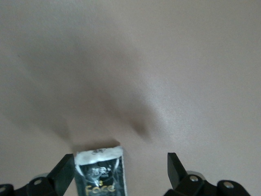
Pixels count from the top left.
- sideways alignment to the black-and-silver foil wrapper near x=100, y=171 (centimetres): left: 2.1
